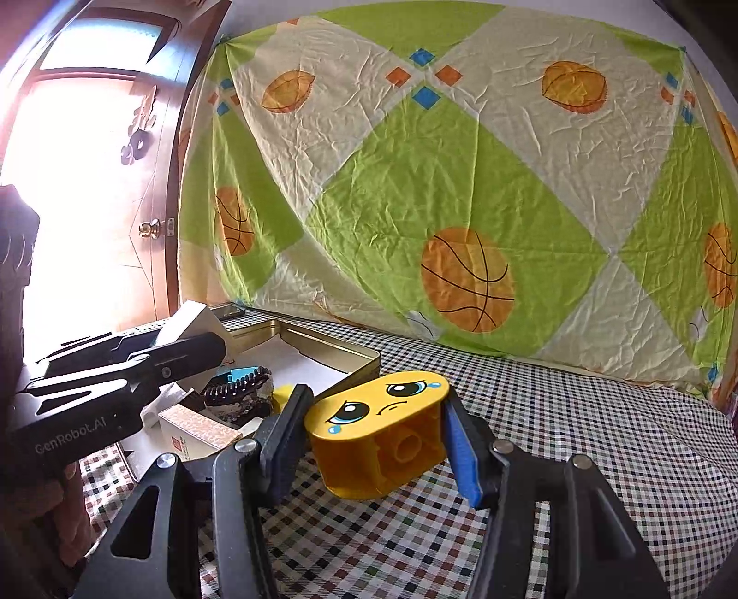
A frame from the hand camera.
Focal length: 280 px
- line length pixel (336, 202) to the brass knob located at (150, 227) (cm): 63
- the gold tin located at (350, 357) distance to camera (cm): 36
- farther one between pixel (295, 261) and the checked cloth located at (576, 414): pixel (295, 261)
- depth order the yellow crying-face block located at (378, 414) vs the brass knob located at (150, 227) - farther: brass knob
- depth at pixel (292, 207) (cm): 52
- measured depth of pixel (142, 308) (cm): 80
